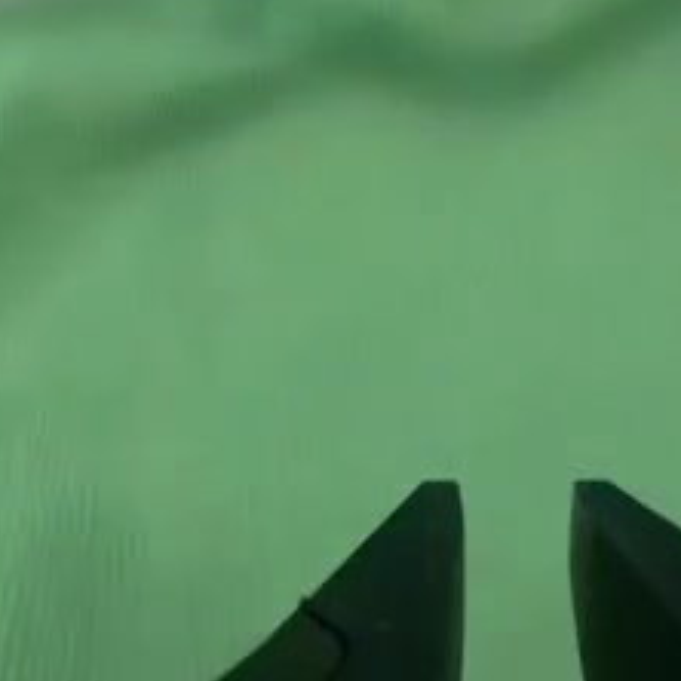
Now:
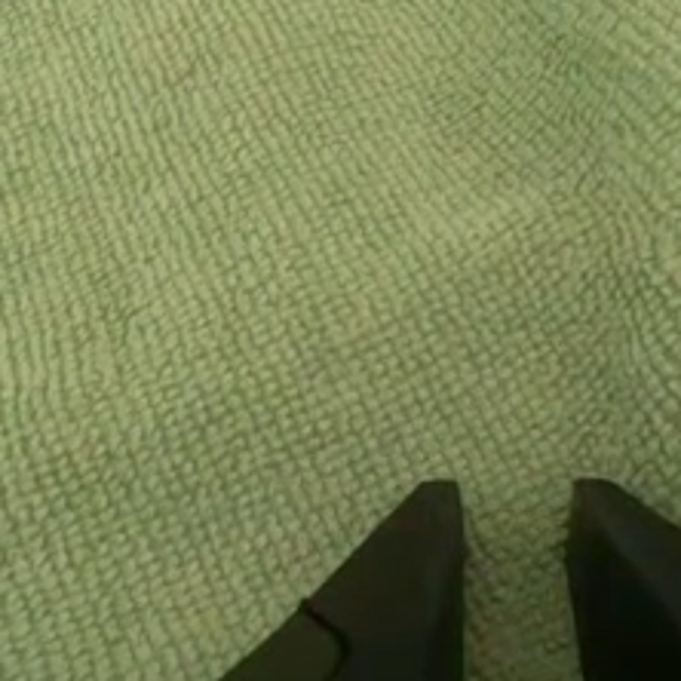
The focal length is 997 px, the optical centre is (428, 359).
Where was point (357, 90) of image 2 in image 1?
out of view
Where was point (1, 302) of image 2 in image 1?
hidden
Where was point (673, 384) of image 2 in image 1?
out of view
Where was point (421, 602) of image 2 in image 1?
on the gripper
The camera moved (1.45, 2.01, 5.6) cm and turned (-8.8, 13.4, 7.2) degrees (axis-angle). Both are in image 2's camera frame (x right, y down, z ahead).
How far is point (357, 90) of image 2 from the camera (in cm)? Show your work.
Match in image 1: out of view, so can't triangulate
Estimated depth ≈ 13.7 cm
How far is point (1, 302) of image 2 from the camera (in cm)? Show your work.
Match in image 1: hidden, so can't triangulate
Estimated depth ≈ 12.8 cm
